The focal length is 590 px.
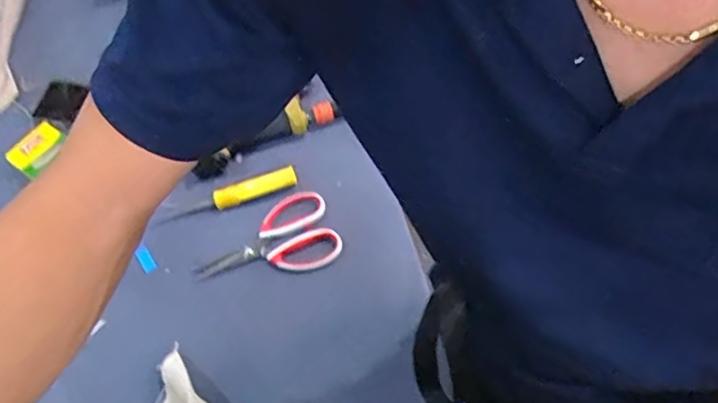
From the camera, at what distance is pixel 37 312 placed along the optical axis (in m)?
0.288

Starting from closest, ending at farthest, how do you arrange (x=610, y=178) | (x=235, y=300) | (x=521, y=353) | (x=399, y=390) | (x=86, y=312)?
(x=610, y=178) < (x=86, y=312) < (x=521, y=353) < (x=399, y=390) < (x=235, y=300)

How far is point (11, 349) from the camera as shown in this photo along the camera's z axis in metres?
0.278

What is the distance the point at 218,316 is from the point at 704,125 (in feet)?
2.003

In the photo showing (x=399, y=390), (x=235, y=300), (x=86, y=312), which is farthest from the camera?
(x=235, y=300)

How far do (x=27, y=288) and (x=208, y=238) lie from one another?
1.569 feet

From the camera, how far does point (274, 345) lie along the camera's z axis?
0.712 m

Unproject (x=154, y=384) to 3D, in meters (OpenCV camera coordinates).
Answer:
(-0.240, 0.214, 0.689)

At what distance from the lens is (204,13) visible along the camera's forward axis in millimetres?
272

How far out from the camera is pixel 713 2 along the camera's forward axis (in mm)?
211

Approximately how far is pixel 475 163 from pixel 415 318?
0.438 meters

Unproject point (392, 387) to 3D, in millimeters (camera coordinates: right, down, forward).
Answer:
(39, 214, 678)

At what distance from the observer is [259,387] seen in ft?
2.225

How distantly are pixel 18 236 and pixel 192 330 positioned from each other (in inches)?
18.02

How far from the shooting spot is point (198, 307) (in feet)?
2.414

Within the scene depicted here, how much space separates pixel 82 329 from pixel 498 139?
0.237 m

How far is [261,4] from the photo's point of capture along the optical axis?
0.874 ft

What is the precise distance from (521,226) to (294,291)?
46.0 cm

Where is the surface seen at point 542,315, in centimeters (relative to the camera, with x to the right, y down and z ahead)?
(12.7, 7.9, 40.7)

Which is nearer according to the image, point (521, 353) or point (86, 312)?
point (86, 312)

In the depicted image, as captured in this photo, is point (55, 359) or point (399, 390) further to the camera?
point (399, 390)

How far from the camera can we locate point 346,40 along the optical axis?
27.3 cm

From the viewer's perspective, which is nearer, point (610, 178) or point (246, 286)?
point (610, 178)
